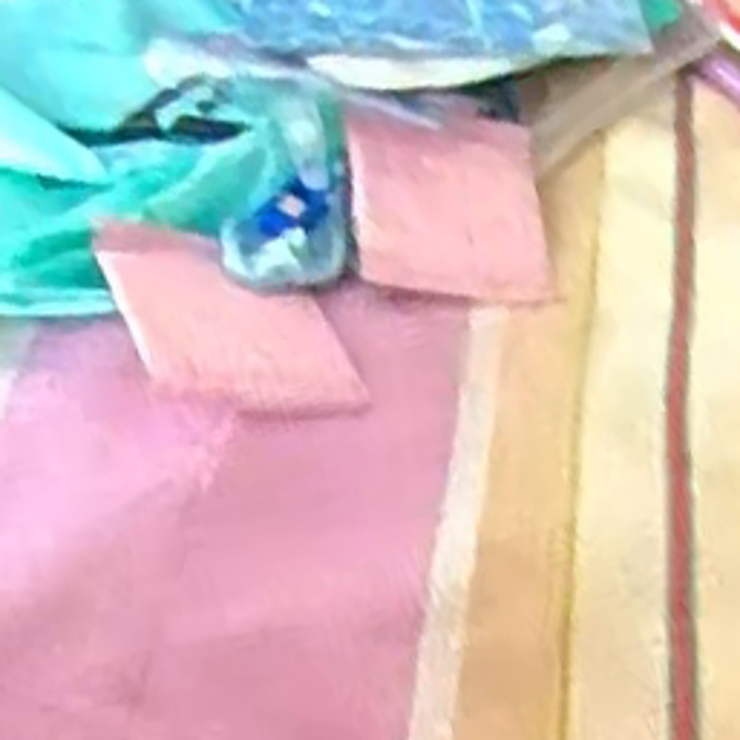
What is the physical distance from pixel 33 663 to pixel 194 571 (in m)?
0.041

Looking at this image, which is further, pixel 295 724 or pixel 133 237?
pixel 133 237

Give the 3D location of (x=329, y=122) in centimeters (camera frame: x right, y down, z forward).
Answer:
(-1.1, -6.9, 48.5)

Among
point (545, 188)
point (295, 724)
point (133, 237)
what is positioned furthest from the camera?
point (545, 188)

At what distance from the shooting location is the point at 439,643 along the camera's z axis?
0.364m

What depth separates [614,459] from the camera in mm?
415

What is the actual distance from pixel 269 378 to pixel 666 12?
198 millimetres

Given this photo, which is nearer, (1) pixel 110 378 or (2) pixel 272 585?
(2) pixel 272 585

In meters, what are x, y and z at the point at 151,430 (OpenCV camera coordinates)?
(-0.054, 0.015, 0.422)

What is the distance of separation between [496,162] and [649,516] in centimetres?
14.3

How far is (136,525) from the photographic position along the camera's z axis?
402 mm

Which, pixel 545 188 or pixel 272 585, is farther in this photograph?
pixel 545 188

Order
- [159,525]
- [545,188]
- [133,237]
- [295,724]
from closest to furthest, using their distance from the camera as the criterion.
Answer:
[295,724] < [159,525] < [133,237] < [545,188]

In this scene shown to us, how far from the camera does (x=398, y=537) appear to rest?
15.22 inches

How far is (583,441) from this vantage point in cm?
42.1

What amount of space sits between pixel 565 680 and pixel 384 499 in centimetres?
6.6

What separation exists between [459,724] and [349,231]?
161mm

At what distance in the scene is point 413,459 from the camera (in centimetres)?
41.6

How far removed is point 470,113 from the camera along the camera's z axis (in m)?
0.502

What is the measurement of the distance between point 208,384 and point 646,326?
0.119 m

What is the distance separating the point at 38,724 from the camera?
1.191 feet

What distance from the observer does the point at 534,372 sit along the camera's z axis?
0.449 meters

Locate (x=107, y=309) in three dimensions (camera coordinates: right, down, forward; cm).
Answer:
(-6.8, -1.5, 45.0)
